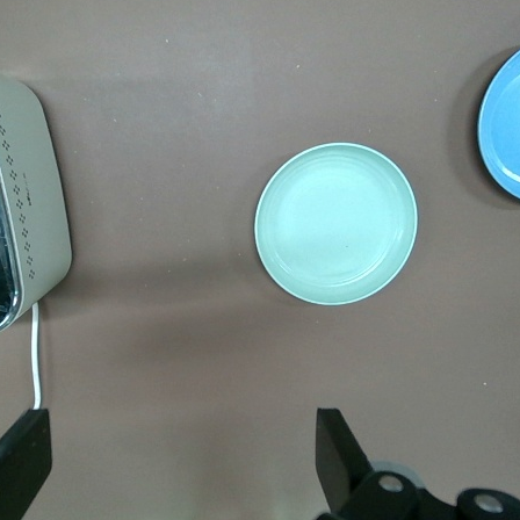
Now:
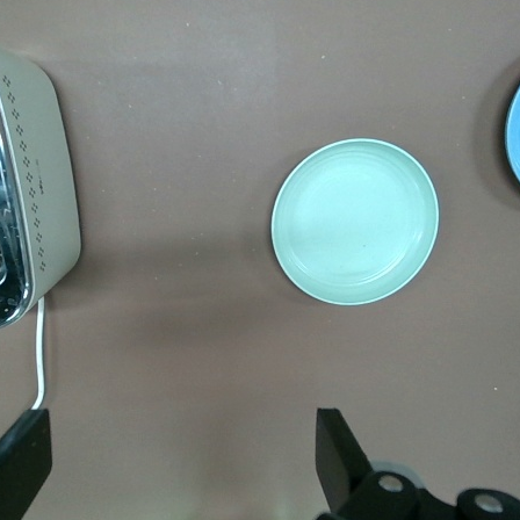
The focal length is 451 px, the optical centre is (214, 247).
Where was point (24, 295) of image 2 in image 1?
[14, 302]
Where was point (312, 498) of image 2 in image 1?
[312, 499]
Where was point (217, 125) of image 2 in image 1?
[199, 135]
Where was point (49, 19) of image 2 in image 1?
[35, 40]
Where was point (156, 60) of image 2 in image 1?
[138, 76]
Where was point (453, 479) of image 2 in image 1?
[451, 479]
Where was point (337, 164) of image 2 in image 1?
[316, 168]
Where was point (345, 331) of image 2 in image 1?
[333, 331]
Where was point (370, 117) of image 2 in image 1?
[347, 122]
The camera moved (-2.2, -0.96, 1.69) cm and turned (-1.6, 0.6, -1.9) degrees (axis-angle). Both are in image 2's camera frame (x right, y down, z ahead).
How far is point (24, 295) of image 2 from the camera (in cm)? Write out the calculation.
Same point in image 1: (14, 302)
Lens distortion: small
Without the rotation = (14, 302) rotated by (1.6, -0.6, 1.9) degrees = (7, 283)
Parallax in x = 7 − 24 = -17 px
Pixels from centre = 7 − 214 = -207 px
Depth = (focal length × move right − pixels from centre × move ahead) ÷ parallax = (451 × (-2.2) − (-207) × 1.69) ÷ (-17) = (-992.2 − (-349.83)) ÷ (-17) = -642.37 ÷ (-17) = 37.8 cm
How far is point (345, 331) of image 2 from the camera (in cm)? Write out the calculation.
Same point in image 1: (333, 331)
Lens distortion: small
Without the rotation = (333, 331) rotated by (1.6, -0.6, 1.9) degrees = (325, 322)
Parallax in x = 325 − 345 = -20 px
Pixels from centre = 325 − 214 = 111 px
Depth = (focal length × move right − pixels from centre × move ahead) ÷ parallax = (451 × (-2.2) − 111 × 1.69) ÷ (-20) = (-992.2 − 187.59) ÷ (-20) = -1179.79 ÷ (-20) = 59.0 cm
